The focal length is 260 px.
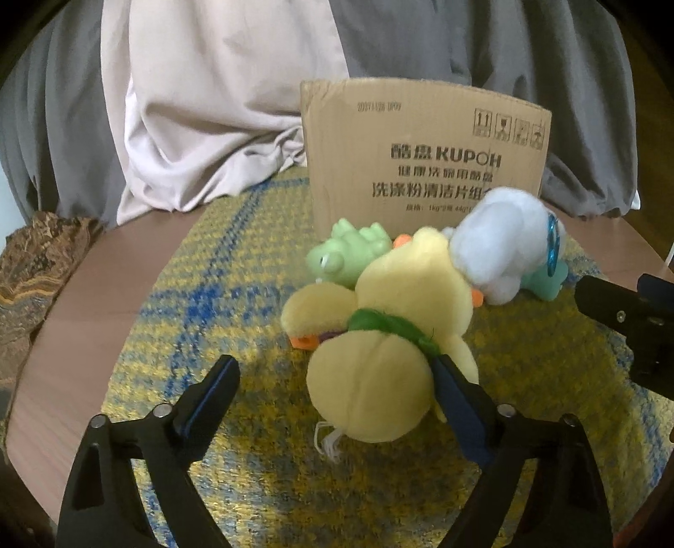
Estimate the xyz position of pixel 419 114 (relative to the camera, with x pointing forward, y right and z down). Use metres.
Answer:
(0.160, 0.065, -0.132)

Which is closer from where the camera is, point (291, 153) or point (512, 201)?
point (512, 201)

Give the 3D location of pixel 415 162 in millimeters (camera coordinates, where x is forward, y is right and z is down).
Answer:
(189, 66, -101)

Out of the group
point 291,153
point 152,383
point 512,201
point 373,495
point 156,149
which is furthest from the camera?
point 291,153

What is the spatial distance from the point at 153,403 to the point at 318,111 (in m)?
0.242

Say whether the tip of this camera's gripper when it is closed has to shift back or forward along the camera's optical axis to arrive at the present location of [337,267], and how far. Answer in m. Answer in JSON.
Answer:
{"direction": "forward", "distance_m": 0.028}

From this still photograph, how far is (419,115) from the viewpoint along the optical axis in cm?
16.1

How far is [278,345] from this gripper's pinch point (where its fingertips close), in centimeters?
5.3

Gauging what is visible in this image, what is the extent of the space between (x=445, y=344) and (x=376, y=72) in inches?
18.73

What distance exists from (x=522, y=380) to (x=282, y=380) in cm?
15.5

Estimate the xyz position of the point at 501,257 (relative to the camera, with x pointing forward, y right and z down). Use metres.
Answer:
(0.110, 0.084, -0.014)

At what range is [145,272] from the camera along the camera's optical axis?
260mm

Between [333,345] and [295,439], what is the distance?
0.197 ft

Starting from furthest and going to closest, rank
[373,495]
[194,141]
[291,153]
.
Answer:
[291,153], [194,141], [373,495]

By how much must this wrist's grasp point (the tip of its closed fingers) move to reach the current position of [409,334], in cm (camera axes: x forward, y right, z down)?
(-1.8, 3.4, -1.3)

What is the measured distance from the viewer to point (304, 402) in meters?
0.137

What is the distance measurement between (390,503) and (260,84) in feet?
1.722

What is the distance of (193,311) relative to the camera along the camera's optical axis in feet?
0.648

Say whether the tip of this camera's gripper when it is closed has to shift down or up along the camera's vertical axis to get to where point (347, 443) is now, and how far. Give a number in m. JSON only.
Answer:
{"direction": "down", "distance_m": 0.047}

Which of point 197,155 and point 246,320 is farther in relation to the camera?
point 197,155

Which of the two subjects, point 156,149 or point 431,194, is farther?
point 156,149

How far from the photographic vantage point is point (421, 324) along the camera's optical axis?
0.121 meters

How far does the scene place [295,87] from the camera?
13.32 inches

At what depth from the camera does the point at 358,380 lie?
0.098m

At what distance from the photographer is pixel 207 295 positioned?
0.693 feet

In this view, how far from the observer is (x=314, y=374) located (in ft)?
0.357

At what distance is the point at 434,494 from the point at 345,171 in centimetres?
22.8
